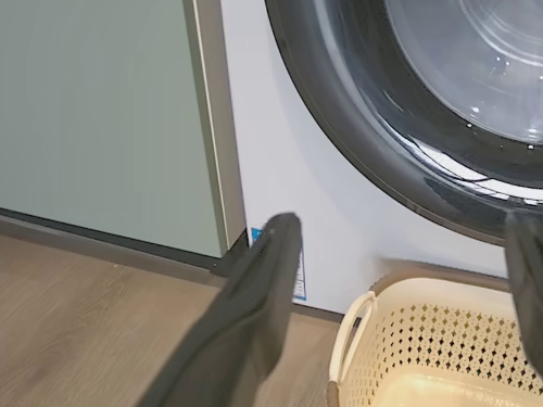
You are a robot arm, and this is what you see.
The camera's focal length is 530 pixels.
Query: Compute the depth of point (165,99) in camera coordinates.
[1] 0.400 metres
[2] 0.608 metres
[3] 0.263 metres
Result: [2]
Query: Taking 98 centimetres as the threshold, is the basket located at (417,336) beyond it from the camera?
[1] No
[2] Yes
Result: [1]
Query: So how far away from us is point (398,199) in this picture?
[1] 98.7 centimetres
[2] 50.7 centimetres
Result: [2]
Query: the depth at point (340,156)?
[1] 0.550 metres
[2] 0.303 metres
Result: [1]
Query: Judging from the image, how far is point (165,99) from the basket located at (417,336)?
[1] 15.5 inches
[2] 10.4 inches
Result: [1]
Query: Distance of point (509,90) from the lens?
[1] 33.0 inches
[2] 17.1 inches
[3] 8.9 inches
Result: [2]
